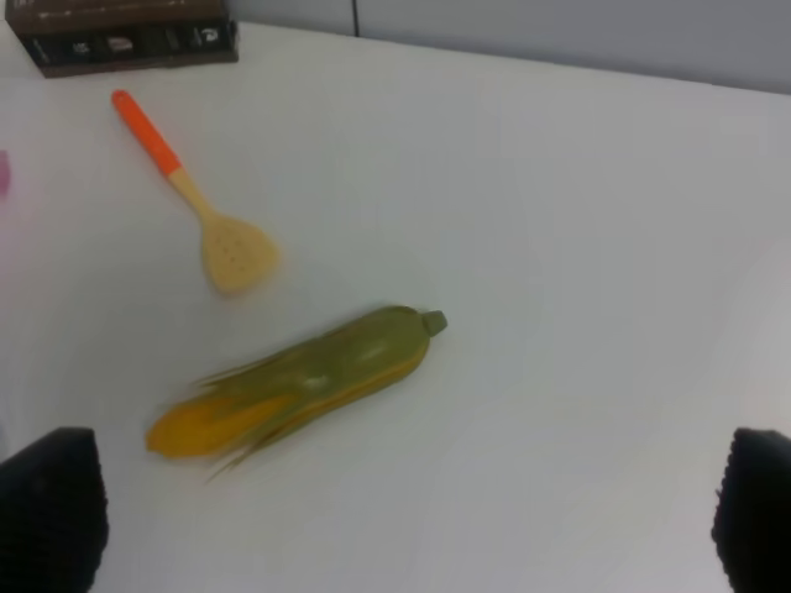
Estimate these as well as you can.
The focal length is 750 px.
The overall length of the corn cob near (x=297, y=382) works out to 198 mm.
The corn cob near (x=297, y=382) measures 49 mm across.
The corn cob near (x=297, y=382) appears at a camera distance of 467 mm.
